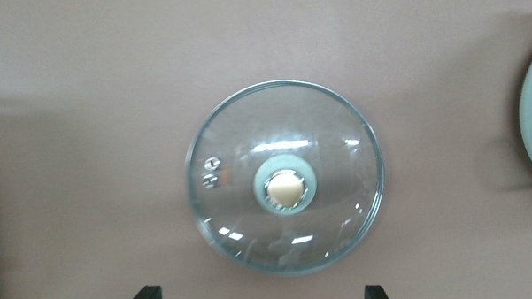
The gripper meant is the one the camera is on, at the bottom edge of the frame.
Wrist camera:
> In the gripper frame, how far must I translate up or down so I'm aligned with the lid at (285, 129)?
8.1 cm up.
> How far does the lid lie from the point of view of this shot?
Roughly 41.4 cm.
